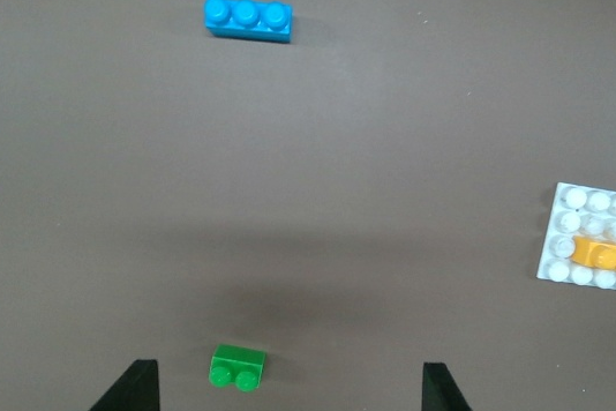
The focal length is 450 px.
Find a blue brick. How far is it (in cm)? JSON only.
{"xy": [246, 19], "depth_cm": 47.4}
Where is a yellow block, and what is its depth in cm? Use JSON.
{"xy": [592, 254], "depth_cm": 55.6}
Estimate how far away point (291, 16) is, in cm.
48.7
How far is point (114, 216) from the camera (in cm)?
55.3
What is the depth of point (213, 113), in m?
0.540
